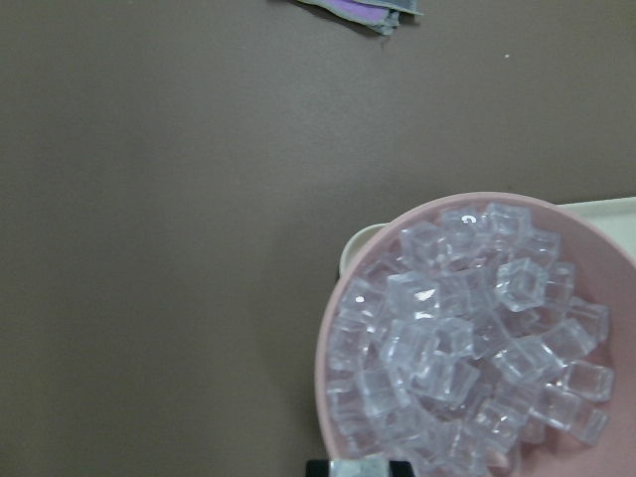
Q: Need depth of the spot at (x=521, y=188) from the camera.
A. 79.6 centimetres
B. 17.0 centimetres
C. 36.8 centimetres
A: C.
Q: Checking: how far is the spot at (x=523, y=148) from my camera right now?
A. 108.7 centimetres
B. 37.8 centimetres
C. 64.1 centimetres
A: B.
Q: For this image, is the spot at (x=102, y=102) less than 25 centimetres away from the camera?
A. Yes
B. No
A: B.
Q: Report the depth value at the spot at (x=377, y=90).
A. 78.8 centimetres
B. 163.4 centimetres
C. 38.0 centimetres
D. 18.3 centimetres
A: C.
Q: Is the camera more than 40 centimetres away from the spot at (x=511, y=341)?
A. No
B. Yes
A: A.
